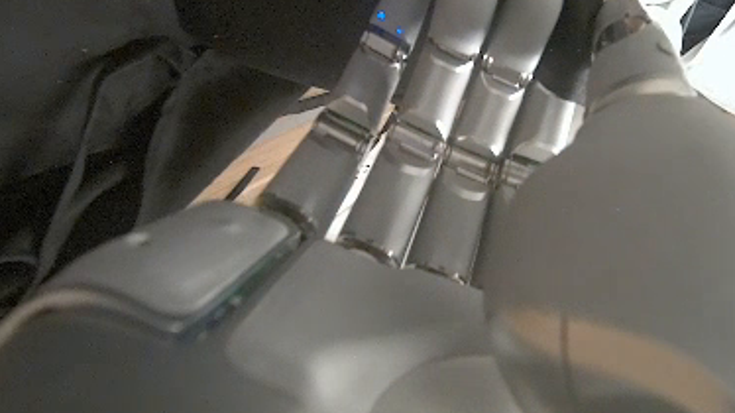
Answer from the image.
Which would the camera see as farther away: pixel (203,146) or pixel (113,61)?
=> Pixel (203,146)
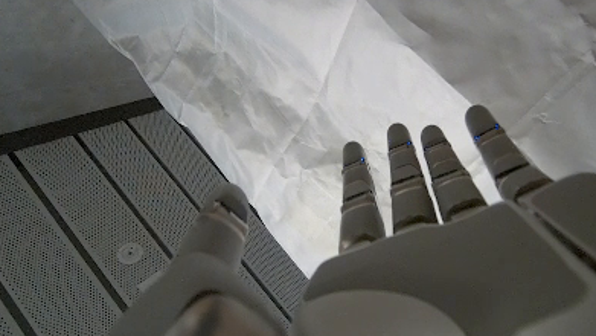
Which would the camera see as farther away: pixel (483,77) or pixel (25,31)?
=> Pixel (25,31)
